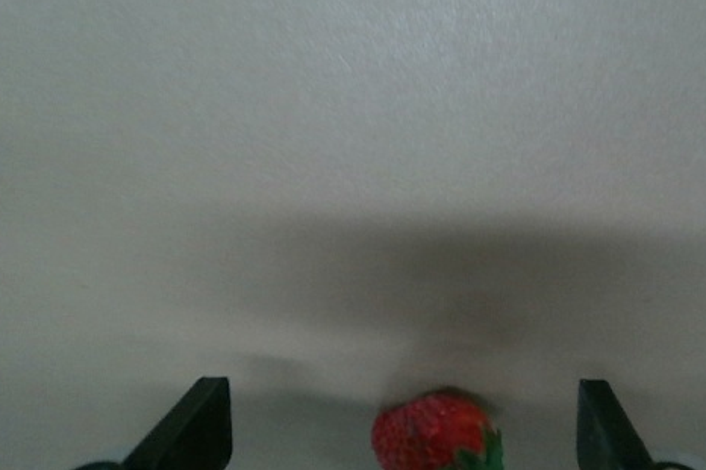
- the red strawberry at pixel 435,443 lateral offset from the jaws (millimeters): right 9
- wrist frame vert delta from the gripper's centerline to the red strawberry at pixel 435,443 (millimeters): down 9
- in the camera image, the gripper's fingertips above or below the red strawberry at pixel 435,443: above
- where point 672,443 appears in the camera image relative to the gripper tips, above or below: below
